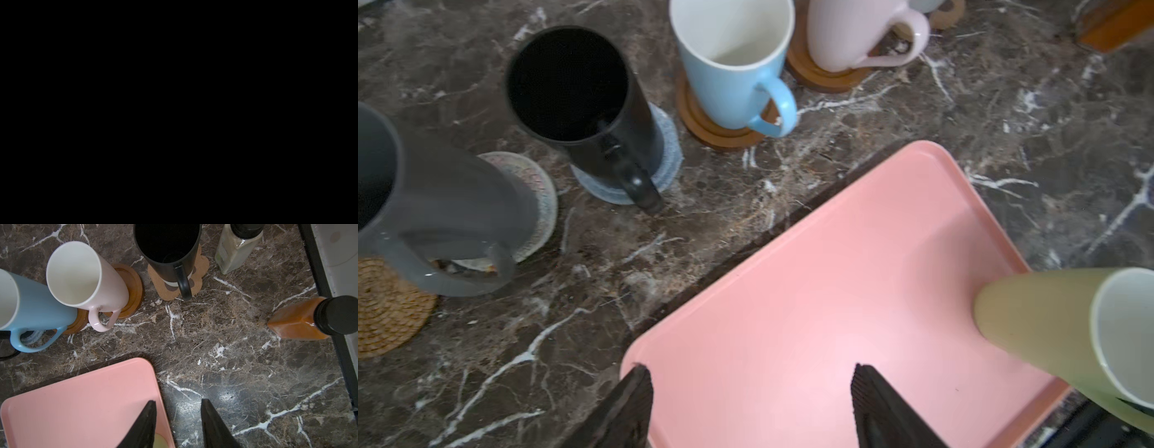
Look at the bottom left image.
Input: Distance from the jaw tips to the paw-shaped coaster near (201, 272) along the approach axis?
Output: 0.219 m.
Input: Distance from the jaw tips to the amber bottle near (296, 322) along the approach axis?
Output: 0.104 m.
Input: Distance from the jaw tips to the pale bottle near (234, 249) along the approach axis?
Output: 0.154 m.
